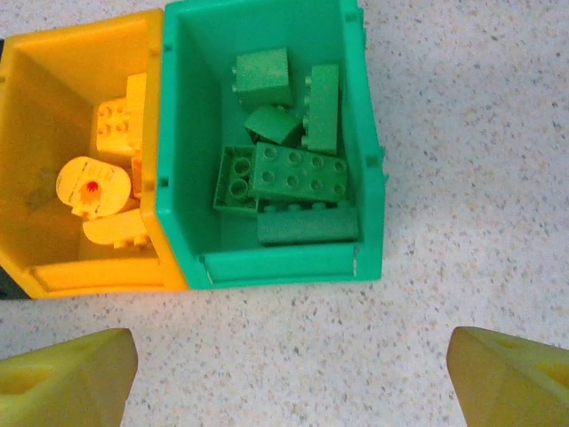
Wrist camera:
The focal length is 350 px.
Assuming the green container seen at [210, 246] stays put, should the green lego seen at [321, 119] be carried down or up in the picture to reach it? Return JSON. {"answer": "down"}
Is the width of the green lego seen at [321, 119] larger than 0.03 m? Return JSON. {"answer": false}
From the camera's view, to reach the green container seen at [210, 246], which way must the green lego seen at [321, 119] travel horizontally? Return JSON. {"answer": "left"}
